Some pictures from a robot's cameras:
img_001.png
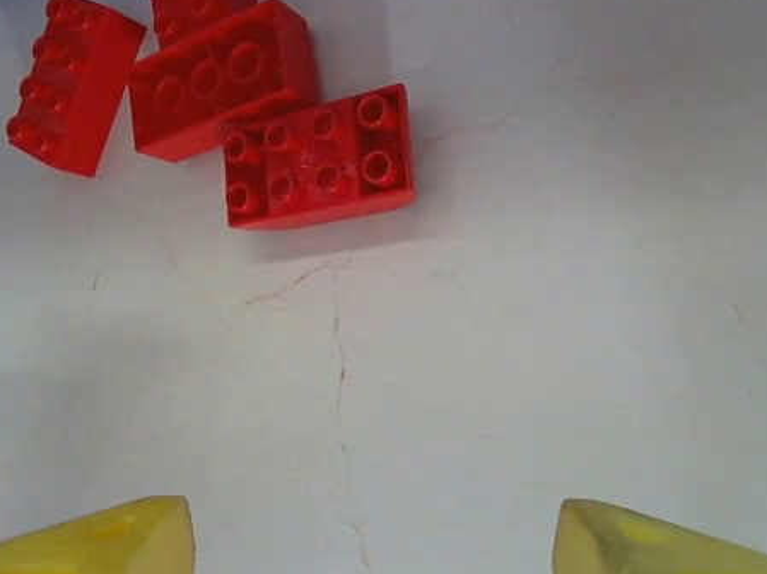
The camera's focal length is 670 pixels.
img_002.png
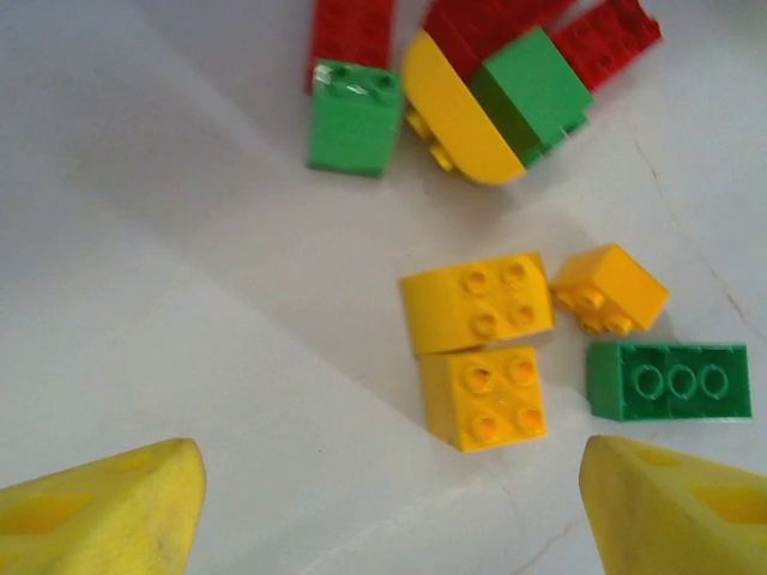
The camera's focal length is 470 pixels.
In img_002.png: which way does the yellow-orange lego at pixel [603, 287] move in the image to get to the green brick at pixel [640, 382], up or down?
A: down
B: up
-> A
